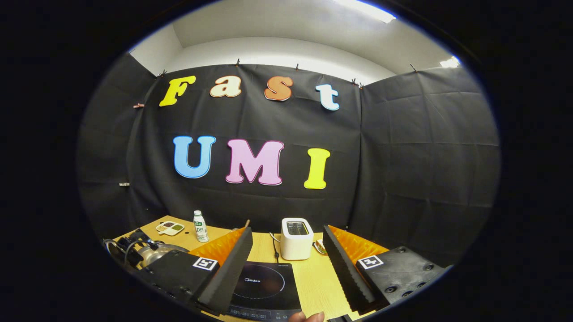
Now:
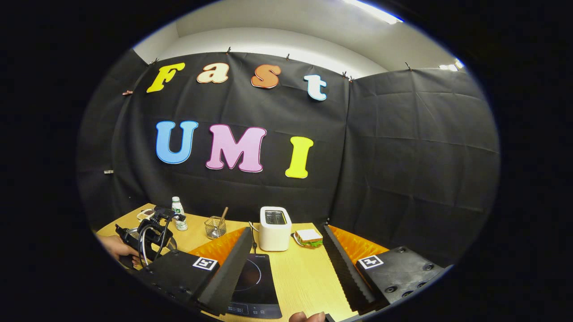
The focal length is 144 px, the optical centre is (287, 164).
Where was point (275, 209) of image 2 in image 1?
[296, 220]
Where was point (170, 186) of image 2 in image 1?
[190, 199]
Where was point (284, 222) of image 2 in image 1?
[305, 232]
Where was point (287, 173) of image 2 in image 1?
[306, 185]
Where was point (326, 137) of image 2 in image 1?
[342, 147]
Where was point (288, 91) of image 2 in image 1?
[302, 102]
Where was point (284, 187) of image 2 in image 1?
[303, 198]
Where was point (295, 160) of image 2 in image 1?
[313, 171]
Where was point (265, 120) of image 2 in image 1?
[281, 133]
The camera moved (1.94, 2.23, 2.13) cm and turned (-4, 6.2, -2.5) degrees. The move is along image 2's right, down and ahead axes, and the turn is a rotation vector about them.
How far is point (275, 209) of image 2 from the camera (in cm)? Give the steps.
Same point in image 1: (296, 220)
Lens distortion: too large to triangulate
Estimated depth ≈ 66.1 cm
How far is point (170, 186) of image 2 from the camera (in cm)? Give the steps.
Same point in image 1: (190, 199)
Lens distortion: too large to triangulate
Estimated depth ≈ 74.5 cm
